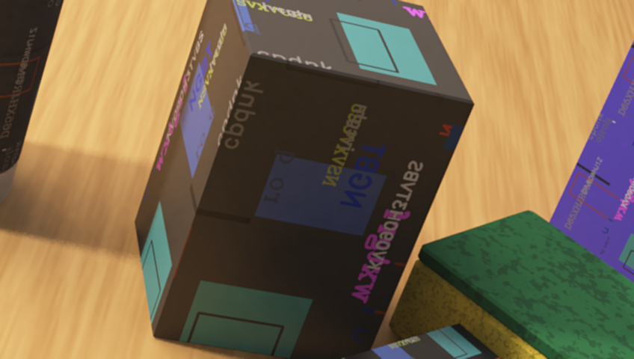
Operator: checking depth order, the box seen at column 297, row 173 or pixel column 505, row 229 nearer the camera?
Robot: box seen at column 297, row 173
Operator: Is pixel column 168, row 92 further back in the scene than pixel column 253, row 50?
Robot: Yep.
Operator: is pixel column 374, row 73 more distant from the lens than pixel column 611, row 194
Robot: Nope.
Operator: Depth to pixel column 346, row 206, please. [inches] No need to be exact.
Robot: 22
